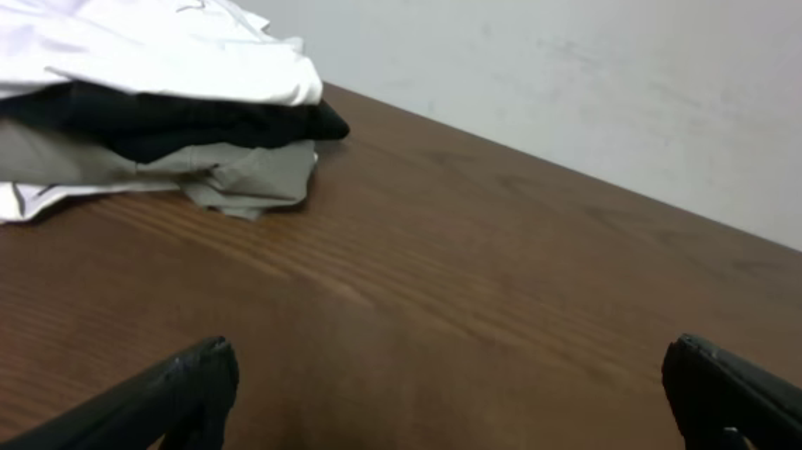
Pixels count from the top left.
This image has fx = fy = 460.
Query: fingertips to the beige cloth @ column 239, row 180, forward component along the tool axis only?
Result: approx. 22.3 centimetres
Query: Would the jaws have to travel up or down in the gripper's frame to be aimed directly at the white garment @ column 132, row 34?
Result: up
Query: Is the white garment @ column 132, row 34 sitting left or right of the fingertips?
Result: left
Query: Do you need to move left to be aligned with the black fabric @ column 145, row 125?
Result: yes
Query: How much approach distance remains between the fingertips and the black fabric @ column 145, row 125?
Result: approx. 20.2 centimetres
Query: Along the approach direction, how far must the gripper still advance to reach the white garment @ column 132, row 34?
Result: approx. 24.0 centimetres
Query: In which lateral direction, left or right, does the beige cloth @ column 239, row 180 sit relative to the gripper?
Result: left
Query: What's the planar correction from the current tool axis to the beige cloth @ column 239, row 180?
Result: left by 15.1 centimetres / down by 5.8 centimetres
